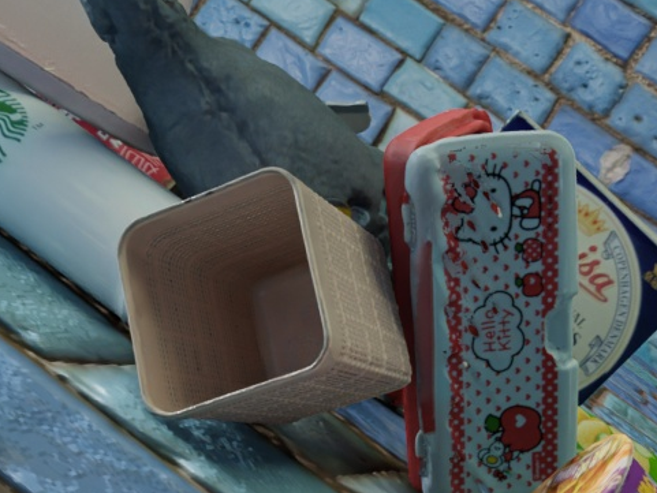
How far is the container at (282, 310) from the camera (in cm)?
56.6
